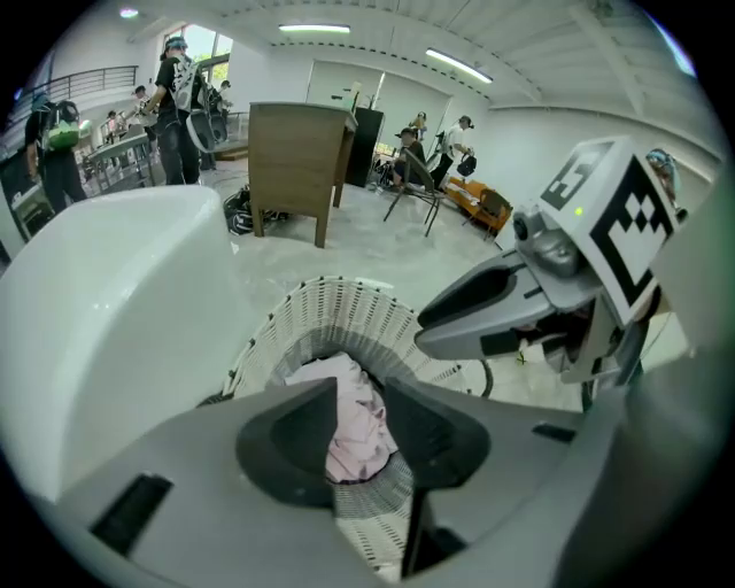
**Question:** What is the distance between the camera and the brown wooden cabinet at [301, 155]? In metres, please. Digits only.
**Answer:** 0.642

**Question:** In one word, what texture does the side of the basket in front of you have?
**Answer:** Woven

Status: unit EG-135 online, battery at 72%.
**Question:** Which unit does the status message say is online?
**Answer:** EG-135

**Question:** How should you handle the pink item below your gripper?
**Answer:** Pinch a fold of the fabric gently and lift it straight up so it doesn't snag.

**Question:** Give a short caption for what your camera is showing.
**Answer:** Grippers above a laundry basket

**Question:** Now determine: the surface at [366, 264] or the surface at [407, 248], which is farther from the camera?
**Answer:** surface at [407, 248]

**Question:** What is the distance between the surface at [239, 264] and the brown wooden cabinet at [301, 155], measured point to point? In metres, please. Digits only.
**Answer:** 0.610

